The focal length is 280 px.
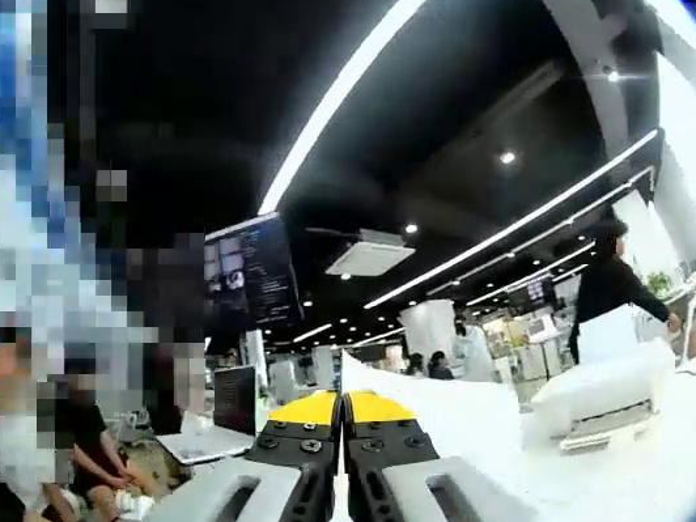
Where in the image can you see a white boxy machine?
(602, 394)

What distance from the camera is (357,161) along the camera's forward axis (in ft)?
8.264

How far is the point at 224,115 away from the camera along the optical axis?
1.806m

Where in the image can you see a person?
(615,288)

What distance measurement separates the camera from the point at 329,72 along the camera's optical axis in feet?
5.555

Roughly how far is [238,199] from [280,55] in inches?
61.32

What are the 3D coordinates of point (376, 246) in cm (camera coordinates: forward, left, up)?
(327.9, -33.6, 17.2)

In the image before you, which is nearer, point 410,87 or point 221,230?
point 221,230

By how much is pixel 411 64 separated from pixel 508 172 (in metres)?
1.878

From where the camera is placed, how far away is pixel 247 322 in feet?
2.661

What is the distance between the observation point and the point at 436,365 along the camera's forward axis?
9.460 ft

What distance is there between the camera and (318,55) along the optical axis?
1557 millimetres

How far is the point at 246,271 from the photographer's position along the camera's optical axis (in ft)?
2.719

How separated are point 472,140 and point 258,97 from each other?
6.621 feet

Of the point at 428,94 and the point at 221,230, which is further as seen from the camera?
the point at 428,94

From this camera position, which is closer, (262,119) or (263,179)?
(262,119)

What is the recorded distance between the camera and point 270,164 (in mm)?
2343

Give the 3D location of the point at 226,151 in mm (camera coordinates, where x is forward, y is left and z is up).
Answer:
(2111, 1052, 972)

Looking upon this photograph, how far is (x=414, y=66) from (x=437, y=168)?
123.3 centimetres
